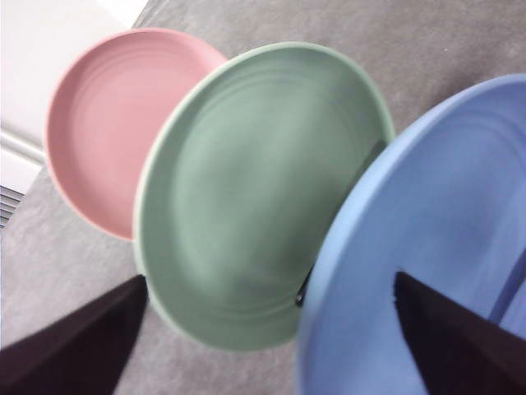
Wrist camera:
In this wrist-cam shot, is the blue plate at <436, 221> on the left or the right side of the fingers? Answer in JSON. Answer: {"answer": "right"}
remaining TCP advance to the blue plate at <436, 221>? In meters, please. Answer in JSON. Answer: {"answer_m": 0.049}
